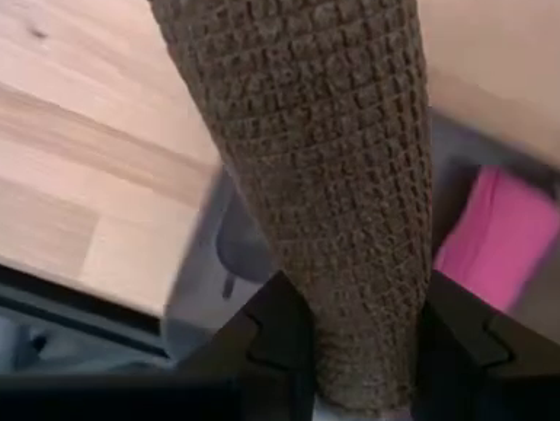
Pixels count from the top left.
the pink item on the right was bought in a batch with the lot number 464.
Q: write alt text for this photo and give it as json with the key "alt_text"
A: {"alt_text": "a gripper holding a brown textured item above a grey tray with a pink object in it, on a wooden surface"}
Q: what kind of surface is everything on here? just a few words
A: a light wooden tabletop
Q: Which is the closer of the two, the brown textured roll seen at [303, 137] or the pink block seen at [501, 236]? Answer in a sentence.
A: Of the brown textured roll seen at [303, 137] and the pink block seen at [501, 236], the lower depth value goes to the brown textured roll.
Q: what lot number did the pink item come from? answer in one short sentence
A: it came from lot number 464.
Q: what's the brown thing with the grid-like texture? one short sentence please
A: it looks like a piece of waffle-textured fabric, held in the gripper.
